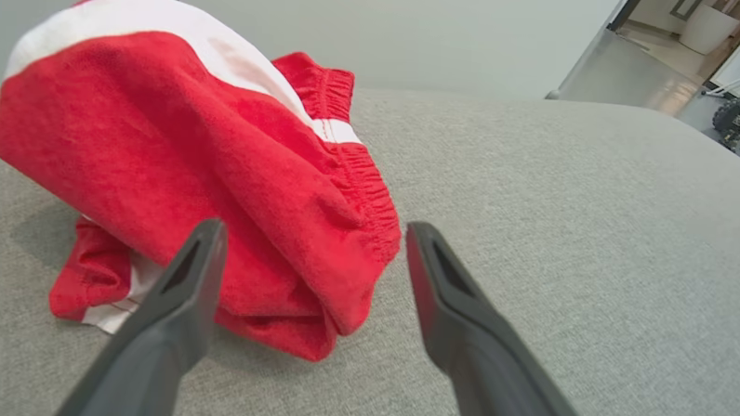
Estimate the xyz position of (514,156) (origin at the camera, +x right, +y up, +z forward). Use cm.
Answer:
(13.1, 4.8, 44.0)

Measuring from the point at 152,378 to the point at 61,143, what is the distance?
127 mm

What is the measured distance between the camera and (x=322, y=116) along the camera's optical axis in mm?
223

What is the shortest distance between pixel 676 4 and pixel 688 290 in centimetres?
486.6

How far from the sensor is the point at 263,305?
0.558 feet

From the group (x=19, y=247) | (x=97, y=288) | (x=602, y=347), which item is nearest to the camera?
(x=97, y=288)

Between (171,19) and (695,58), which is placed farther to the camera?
(695,58)

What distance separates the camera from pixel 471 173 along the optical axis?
0.388 meters

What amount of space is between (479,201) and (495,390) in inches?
11.62

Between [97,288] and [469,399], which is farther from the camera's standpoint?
[97,288]

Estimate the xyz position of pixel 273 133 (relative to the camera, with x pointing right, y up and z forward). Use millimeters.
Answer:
(-38, 29, 175)

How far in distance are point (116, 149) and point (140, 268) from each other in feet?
0.185

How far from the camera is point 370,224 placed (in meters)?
0.187

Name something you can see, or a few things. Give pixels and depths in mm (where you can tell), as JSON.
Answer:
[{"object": "grey seat", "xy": [588, 280], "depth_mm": 339}, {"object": "white band", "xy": [231, 58]}]

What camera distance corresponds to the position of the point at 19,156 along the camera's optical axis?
154mm

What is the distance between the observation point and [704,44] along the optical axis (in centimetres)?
414.5

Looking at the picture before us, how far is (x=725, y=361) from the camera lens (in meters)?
0.336

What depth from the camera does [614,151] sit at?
1.799ft
